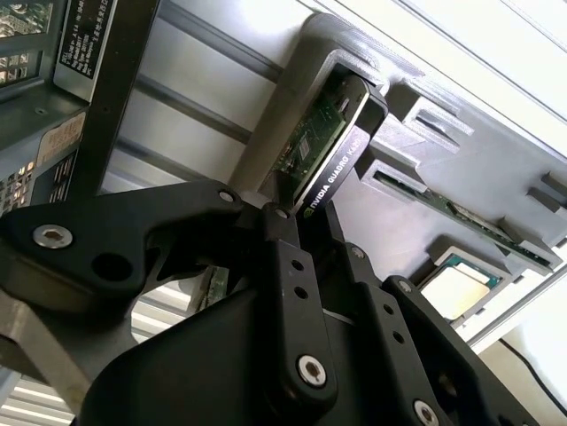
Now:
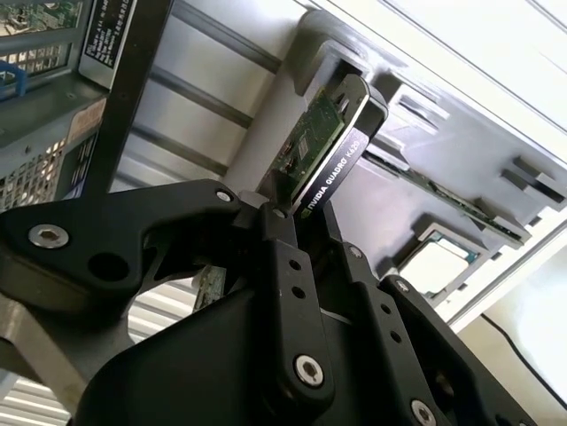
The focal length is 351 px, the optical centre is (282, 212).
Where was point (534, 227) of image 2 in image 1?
[561, 248]
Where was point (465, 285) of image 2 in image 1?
[484, 309]
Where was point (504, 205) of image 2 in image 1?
[530, 226]
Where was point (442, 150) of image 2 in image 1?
[462, 167]
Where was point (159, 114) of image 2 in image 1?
[147, 127]
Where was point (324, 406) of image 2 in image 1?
on the gripper
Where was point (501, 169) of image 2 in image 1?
[528, 187]
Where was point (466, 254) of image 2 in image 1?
[487, 279]
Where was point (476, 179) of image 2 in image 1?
[499, 198]
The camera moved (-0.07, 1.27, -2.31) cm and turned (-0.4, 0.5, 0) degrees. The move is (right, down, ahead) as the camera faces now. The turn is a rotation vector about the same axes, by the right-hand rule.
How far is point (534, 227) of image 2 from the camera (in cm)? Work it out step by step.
Match in image 1: (561, 248)
Lens distortion: small
With the camera's turn undone = (561, 248) rotated by (0.4, -0.5, 0) degrees = (556, 245)
Parallax in x = 556 − 534 = 22 px
Pixels from centre = 556 − 282 = 274 px
Depth = (focal length × move right − pixels from centre × move ahead) / parallax = (351 × (-0.07) − 274 × (-2.31)) / 22 = (-24.57 − (-632.94)) / 22 = 608.37 / 22 = 27.7 cm
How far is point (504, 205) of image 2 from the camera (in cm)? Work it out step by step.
Match in image 1: (530, 226)
Lens distortion: small
With the camera's turn undone = (530, 226) rotated by (0.4, -0.5, 0) degrees = (525, 223)
Parallax in x = 525 − 504 = 21 px
Pixels from centre = 525 − 282 = 243 px
Depth = (focal length × move right − pixels from centre × move ahead) / parallax = (351 × (-0.07) − 243 × (-2.31)) / 21 = (-24.57 − (-561.33)) / 21 = 536.76 / 21 = 25.6 cm
